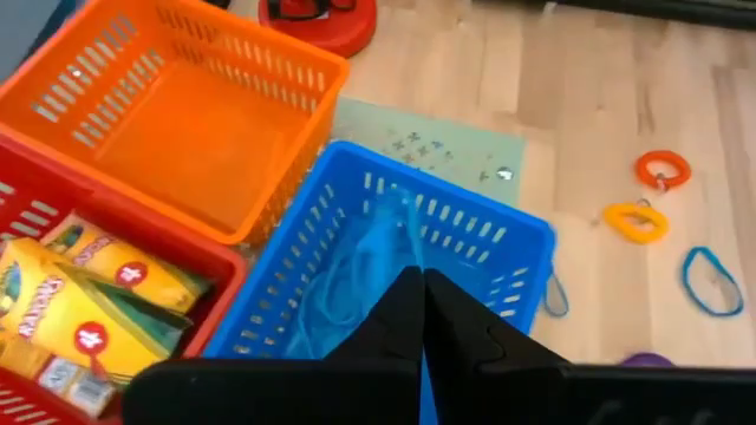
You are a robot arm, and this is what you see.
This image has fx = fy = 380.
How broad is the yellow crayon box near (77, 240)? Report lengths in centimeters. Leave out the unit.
2.0
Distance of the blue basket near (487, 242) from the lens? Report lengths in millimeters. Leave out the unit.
198
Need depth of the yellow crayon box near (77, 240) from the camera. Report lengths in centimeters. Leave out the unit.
19.8
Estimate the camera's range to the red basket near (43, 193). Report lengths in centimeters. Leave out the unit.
20.6
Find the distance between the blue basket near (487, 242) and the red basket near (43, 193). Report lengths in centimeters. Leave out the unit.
24.0
